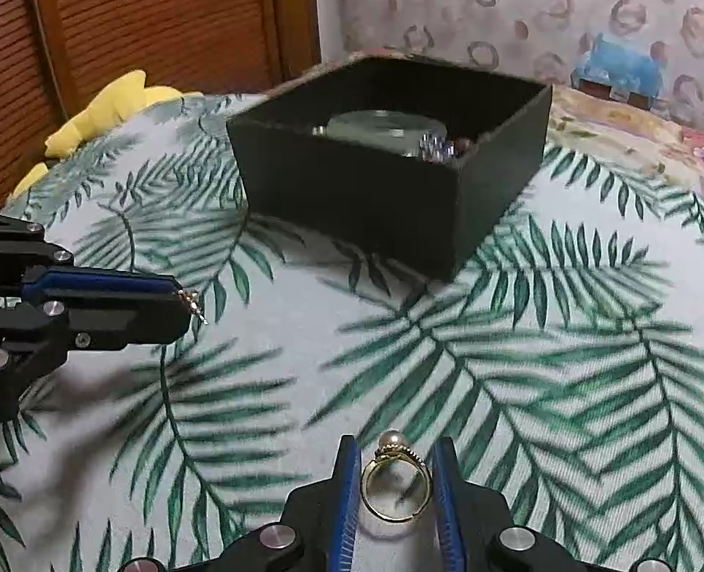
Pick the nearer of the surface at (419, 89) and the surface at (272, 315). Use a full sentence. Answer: Looking at the surface at (419, 89) and the surface at (272, 315), the camera sits closer to the surface at (272, 315).
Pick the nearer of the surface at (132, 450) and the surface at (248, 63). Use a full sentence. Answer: Looking at the surface at (132, 450) and the surface at (248, 63), the camera sits closer to the surface at (132, 450).
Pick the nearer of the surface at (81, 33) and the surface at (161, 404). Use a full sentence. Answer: Looking at the surface at (81, 33) and the surface at (161, 404), the camera sits closer to the surface at (161, 404).
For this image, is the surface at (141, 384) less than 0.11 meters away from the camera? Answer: no
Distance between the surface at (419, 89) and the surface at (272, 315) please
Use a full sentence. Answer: A string stretched from the surface at (419, 89) to the surface at (272, 315) would measure 0.179 meters.
